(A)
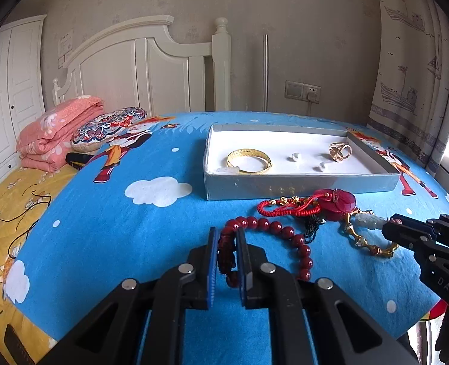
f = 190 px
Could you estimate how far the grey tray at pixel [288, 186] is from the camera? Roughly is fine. 192 mm
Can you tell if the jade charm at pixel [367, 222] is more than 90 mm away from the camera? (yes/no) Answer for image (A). Yes
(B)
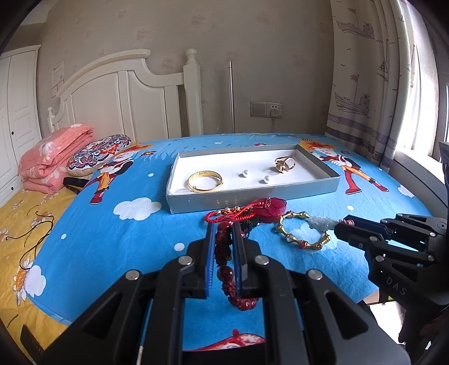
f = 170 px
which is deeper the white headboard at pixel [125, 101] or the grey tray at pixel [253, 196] The white headboard
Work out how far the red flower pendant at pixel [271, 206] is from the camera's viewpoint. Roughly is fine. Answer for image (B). 223 mm
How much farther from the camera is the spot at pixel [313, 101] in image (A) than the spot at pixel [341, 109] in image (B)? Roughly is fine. 225 mm
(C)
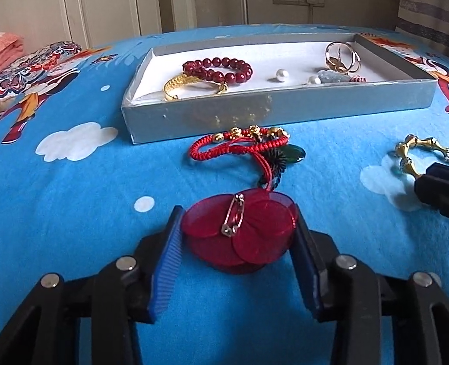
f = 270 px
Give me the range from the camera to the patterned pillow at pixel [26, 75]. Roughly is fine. 518 mm
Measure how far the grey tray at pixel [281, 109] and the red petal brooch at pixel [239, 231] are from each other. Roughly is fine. 119 mm
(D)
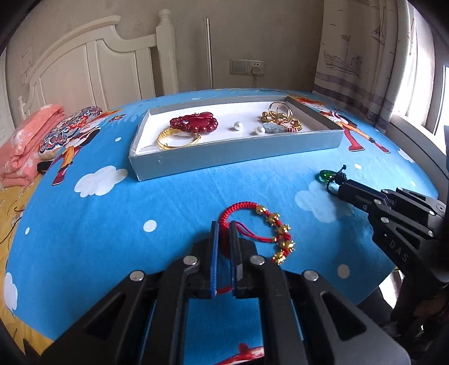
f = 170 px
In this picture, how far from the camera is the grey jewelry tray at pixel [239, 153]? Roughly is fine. 189 mm
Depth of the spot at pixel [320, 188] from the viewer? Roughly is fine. 166 mm
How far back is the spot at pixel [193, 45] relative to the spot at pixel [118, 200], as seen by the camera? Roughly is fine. 476 mm
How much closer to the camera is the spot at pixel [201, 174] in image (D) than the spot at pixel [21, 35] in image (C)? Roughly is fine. 624 mm
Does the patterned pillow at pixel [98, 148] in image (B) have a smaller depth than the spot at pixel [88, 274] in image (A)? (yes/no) No
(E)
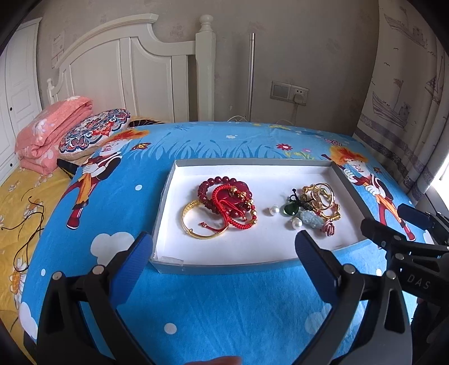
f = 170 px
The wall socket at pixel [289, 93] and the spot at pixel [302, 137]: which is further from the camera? The wall socket at pixel [289, 93]
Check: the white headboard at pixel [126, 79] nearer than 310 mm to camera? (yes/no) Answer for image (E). No
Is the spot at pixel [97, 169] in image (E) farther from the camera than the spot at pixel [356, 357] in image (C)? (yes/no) Yes
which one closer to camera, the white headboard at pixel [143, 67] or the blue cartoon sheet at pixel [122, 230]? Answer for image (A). The blue cartoon sheet
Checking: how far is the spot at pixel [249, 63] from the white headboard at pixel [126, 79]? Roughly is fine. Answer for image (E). 651 mm
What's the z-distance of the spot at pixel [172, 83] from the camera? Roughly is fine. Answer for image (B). 788 mm
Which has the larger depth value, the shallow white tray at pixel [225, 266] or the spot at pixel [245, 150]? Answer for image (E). The spot at pixel [245, 150]
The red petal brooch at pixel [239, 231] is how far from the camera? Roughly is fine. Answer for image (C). 106 mm
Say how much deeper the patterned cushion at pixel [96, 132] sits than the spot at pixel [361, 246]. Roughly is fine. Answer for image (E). 328 mm
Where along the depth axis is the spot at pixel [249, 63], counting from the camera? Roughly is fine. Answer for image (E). 573 mm
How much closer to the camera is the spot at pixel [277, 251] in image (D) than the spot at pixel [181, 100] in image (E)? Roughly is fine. 641 mm
